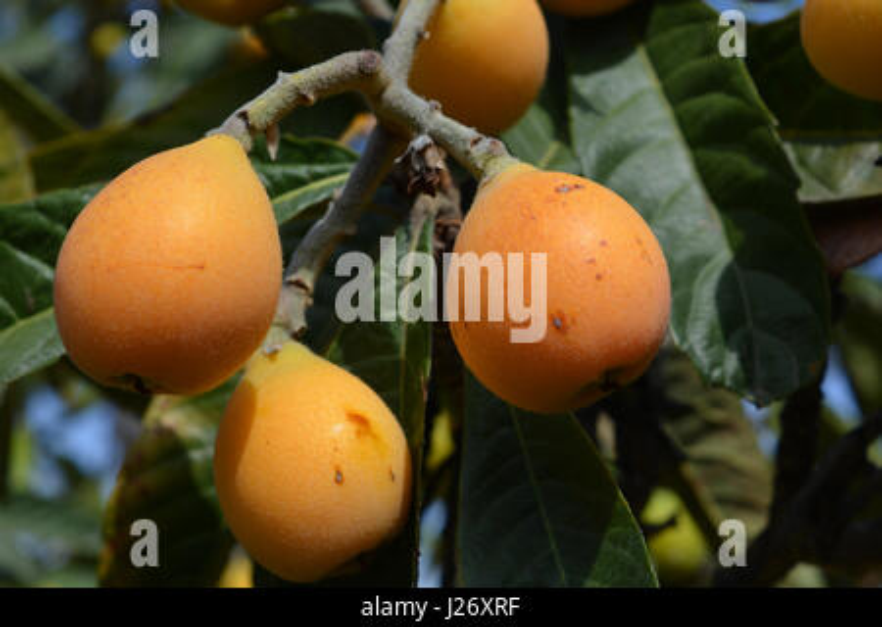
- checking depth order, the branch @ (334,230) or the yellow-orange fruit @ (171,271) nearer the camera?
= yellow-orange fruit
- checking depth order, the spot at (714,108) or the spot at (616,222) nearer the camera?
= spot at (616,222)
- Please tell me the depth of the spot at (651,461) as seen from the camera. (Unit: m) Round it. Leave out the unit.
= 0.46
- From this vantage point, how far off is the spot at (688,404) in m? Round it. Leave out the unit.
= 0.51
- How far is the yellow-orange fruit @ (171,271) located from the branch @ (334,230) in m? Round it. Leave out the unit.
= 0.06
